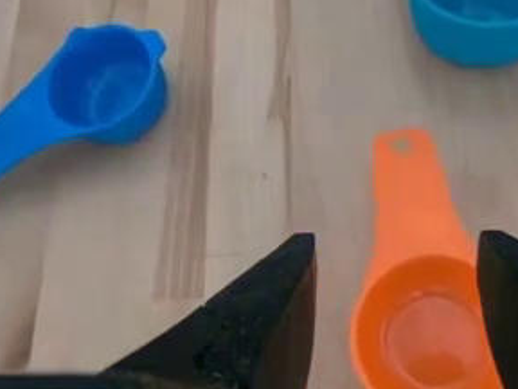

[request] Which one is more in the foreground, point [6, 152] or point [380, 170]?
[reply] Point [380, 170]
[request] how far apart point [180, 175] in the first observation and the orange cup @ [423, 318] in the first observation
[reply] 15.4 centimeters
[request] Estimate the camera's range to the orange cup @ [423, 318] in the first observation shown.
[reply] 26.5 centimeters
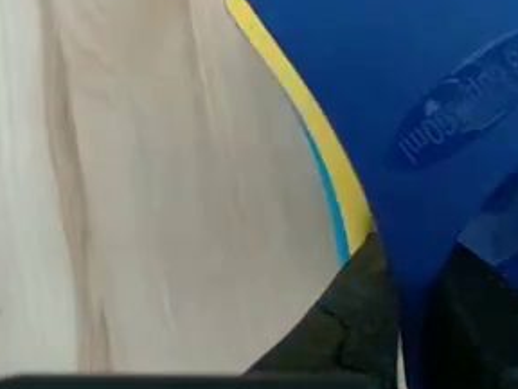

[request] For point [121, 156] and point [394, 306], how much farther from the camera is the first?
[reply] 13.1 centimeters
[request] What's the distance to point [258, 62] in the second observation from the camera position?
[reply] 19.4 centimeters
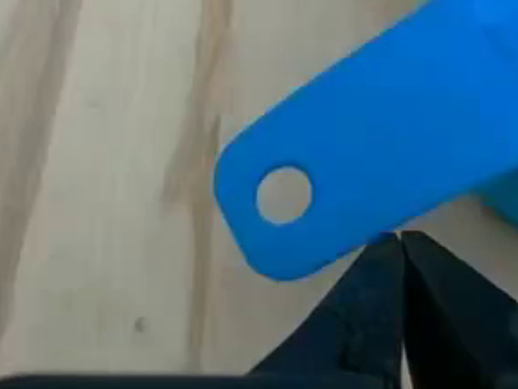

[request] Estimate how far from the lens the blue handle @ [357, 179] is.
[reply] 9.8 centimeters
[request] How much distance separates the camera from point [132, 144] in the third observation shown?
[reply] 16.9 centimeters
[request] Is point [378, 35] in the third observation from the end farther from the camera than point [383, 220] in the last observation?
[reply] Yes
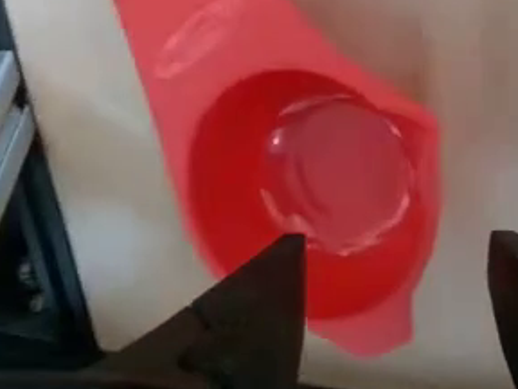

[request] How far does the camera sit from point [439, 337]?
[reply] 16.0 centimeters
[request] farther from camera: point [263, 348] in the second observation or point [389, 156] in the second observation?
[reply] Point [263, 348] in the second observation
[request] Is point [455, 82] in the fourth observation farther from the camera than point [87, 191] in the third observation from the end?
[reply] No
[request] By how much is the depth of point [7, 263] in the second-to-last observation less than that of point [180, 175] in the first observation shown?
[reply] 17.8 centimeters
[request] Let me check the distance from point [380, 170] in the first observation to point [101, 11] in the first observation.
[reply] 22.4 centimeters
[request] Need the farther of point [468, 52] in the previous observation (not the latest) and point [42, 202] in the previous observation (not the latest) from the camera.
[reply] Point [42, 202] in the previous observation (not the latest)
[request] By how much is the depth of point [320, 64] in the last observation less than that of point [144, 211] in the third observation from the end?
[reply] 9.5 centimeters
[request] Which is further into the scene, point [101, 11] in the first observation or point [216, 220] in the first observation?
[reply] Point [101, 11] in the first observation
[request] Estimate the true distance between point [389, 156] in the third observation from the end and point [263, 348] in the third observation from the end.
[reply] 13.3 centimeters
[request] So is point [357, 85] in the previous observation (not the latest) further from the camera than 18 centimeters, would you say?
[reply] No
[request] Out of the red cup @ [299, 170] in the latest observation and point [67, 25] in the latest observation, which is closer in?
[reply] The red cup @ [299, 170] in the latest observation
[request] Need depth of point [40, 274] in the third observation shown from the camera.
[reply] 15.6 centimeters
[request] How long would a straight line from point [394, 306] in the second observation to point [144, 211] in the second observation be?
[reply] 14.3 centimeters
